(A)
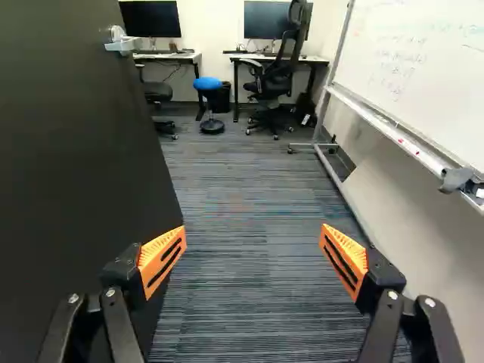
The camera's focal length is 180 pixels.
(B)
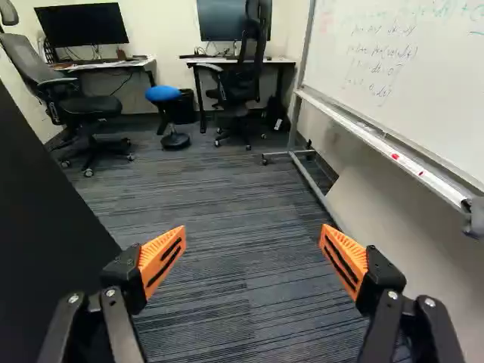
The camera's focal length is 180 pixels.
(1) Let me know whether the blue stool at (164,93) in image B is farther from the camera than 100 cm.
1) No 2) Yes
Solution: 2
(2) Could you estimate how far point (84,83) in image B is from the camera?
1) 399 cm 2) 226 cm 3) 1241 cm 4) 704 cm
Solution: 2
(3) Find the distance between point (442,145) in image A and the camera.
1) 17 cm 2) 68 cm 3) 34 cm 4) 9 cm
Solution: 2
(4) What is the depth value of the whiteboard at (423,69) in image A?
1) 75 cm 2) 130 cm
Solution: 1
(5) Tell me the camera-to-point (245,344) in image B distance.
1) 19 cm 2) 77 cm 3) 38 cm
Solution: 2
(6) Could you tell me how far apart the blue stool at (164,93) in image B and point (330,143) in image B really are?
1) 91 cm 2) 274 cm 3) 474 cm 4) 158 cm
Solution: 4
